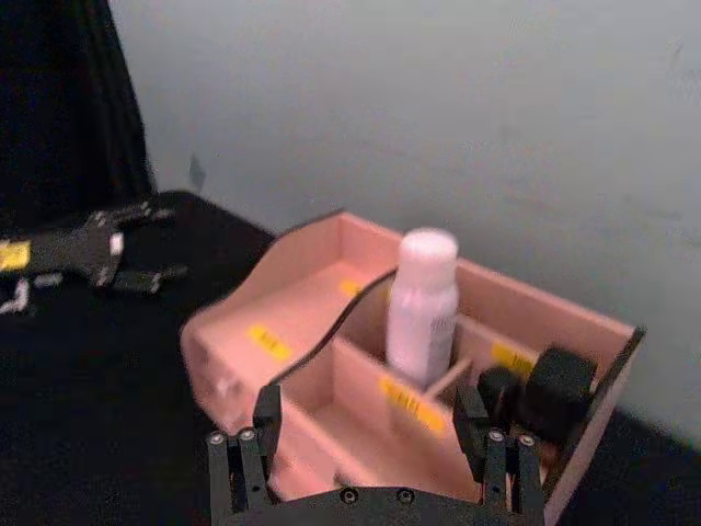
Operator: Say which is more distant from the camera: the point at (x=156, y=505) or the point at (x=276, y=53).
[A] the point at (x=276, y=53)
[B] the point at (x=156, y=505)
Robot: A
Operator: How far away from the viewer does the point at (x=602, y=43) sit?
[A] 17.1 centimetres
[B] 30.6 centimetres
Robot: B
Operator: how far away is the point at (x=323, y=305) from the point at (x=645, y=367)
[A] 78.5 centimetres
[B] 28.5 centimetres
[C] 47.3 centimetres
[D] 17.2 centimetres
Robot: B
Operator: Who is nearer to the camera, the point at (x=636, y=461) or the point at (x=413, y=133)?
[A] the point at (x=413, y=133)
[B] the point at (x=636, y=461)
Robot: B
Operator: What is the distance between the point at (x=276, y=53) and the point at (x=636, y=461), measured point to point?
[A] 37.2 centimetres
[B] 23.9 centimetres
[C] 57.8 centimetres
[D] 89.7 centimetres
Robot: C
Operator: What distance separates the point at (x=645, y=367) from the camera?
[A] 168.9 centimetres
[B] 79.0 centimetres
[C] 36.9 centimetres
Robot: C
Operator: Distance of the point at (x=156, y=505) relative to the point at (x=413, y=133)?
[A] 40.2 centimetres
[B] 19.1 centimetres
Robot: A
